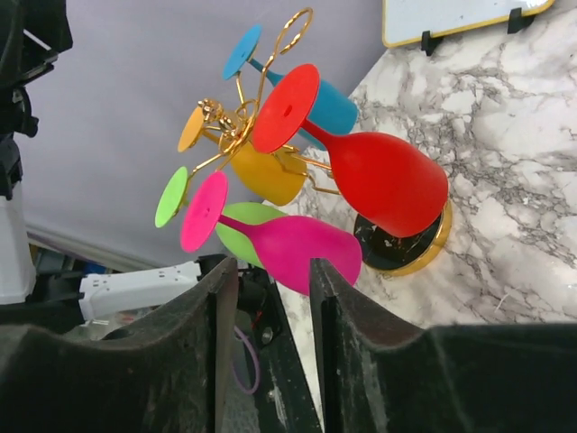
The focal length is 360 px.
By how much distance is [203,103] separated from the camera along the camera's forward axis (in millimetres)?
354

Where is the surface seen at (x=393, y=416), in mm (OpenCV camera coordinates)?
(15, 28, 50)

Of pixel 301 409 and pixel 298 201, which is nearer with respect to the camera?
pixel 301 409

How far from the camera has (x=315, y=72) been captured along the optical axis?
0.820 feet

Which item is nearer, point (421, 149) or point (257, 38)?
point (257, 38)

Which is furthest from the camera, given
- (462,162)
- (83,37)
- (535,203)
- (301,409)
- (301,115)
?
(83,37)

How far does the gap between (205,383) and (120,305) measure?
22.60 inches

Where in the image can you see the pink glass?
[293, 245]

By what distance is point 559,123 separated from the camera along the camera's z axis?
0.409m

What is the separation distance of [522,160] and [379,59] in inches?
16.37

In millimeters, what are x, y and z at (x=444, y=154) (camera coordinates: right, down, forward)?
(226, -93, 519)

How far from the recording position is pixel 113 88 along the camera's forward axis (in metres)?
0.679

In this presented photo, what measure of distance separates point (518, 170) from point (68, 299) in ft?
2.168

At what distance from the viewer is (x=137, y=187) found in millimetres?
816

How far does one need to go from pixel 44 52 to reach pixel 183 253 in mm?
660

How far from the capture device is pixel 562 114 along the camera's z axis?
41.2 cm

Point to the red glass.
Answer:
(383, 178)

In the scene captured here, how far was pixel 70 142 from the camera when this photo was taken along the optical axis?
28.22 inches

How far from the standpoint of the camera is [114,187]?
801 millimetres
